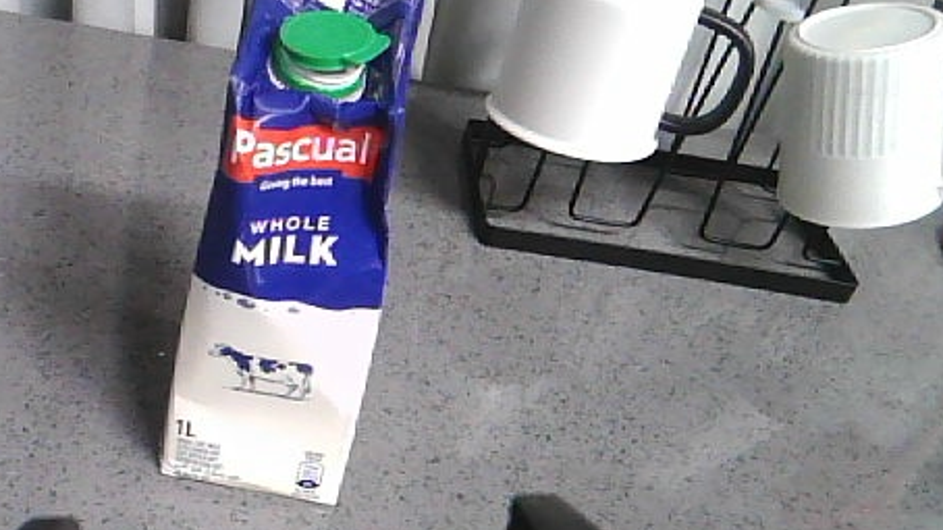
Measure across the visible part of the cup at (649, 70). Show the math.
Actual size ≈ 12.4 cm
Edges: (515, 25), (739, 101)
Apparent size = √((739 − 515)² + (101 − 25)²) = 237 px
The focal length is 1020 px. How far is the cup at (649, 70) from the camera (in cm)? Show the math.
Distance from the camera = focal length × actual size ÷ apparent size = 1020 × 12.4 ÷ 237 = 53.4 cm
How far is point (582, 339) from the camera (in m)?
0.545
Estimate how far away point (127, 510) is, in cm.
40.4
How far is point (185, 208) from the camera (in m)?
0.575
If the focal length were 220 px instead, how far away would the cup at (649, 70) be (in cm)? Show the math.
Distance from the camera = focal length × actual size ÷ apparent size = 220 × 12.4 ÷ 237 = 11.5 cm
